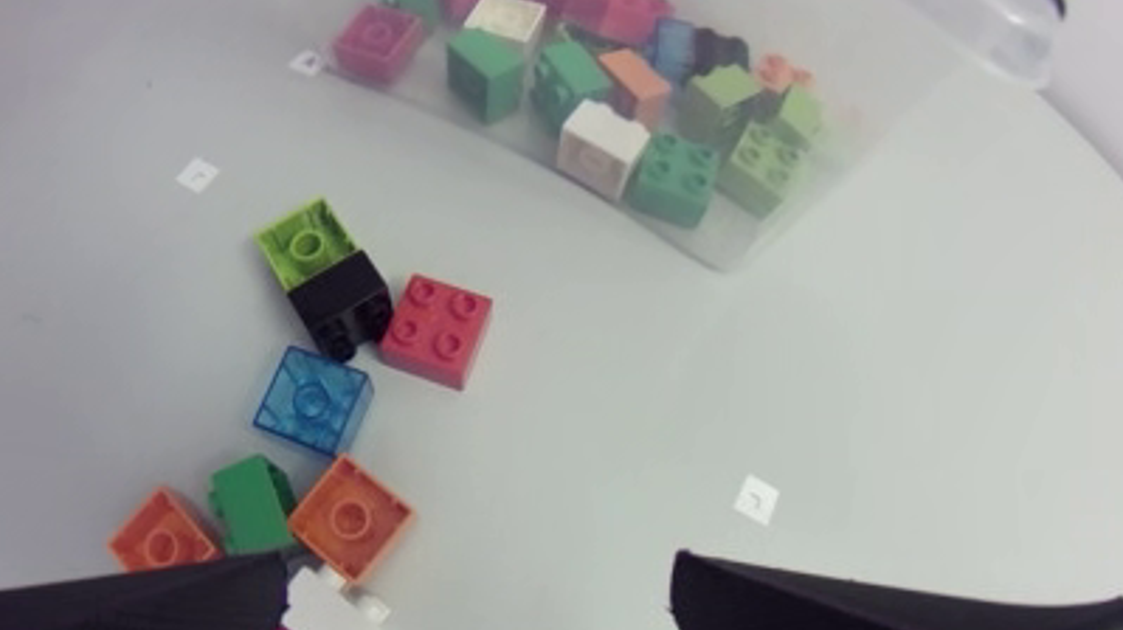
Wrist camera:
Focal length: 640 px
Question: I'm wondering whether one of the loose bricks is less wide than 7 centimetres. Return a boolean.
Answer: true

Question: How far from the camera would you say the loose bricks is, in cm?
Answer: 20.6

